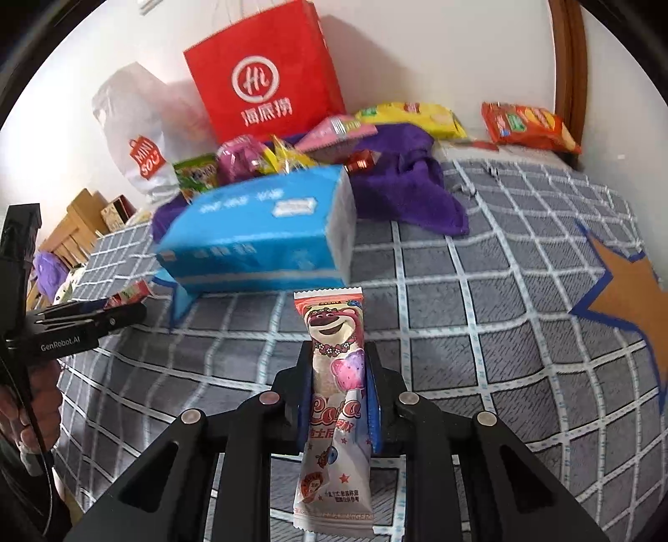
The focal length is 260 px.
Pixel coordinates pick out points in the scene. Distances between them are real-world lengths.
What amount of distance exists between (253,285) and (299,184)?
0.082 metres

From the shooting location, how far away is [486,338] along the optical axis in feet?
0.426

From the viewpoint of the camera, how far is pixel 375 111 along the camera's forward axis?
347 mm

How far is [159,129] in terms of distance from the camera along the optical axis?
1.047ft

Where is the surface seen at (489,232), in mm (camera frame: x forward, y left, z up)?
(179, -120, 42)

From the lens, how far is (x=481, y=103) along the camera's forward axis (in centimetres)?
34.8

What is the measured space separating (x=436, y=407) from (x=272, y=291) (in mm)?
146

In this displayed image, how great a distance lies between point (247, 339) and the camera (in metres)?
0.166

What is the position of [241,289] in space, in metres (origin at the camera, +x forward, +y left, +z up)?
(0.194, 0.077, -0.004)

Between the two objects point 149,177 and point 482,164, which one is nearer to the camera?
point 482,164

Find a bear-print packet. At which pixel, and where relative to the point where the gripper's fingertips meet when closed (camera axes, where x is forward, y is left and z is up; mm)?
(336, 400), offset (-37, 2, -9)

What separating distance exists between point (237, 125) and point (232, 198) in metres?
0.297

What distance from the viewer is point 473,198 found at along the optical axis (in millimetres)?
211

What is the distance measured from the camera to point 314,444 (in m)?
0.081

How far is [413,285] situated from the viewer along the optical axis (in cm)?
16.6

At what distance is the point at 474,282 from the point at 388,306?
0.061 meters

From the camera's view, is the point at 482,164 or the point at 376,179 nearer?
the point at 376,179
